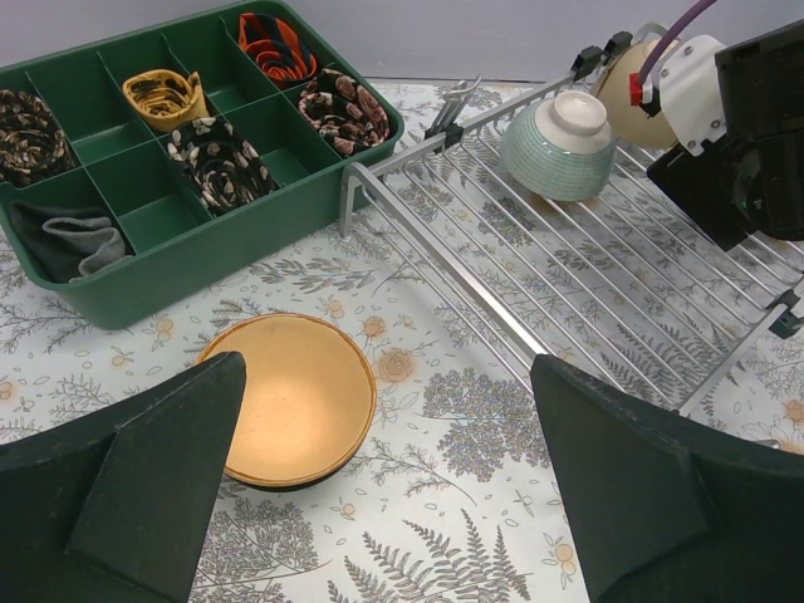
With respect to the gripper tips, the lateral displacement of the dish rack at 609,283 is 21 centimetres right.
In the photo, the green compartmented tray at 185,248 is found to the left of the gripper.
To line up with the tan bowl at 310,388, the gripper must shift left.
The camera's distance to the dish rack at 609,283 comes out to 47 centimetres.
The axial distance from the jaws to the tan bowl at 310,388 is 8 centimetres.
